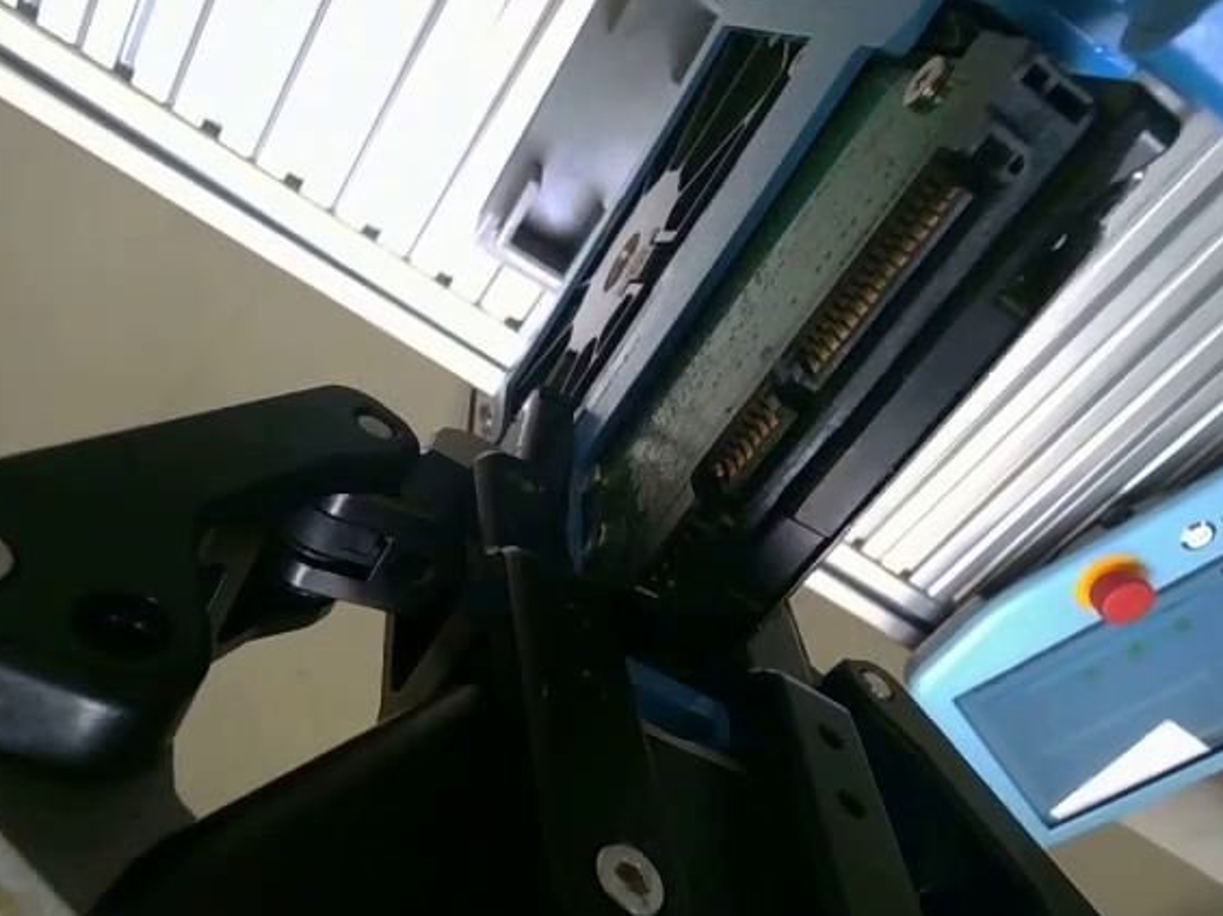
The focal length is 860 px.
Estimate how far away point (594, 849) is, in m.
0.068
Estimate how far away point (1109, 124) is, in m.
0.085
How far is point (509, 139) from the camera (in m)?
0.393
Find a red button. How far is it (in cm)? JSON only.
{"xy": [1124, 596], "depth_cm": 44.4}
